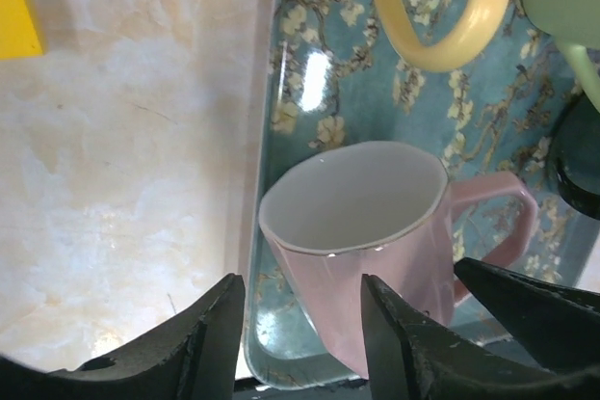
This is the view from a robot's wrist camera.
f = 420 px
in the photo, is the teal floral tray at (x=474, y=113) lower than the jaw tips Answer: No.
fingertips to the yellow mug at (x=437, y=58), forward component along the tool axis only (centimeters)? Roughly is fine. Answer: 4 centimeters ahead.
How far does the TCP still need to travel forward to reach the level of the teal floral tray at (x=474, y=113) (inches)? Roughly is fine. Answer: 5 inches along the approach axis.
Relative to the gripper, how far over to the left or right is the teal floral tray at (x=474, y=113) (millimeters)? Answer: 104 millimeters right.
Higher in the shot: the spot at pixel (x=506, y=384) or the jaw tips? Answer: In the shot, the jaw tips appear higher than the spot at pixel (x=506, y=384).
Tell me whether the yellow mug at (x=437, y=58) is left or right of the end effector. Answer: Right.
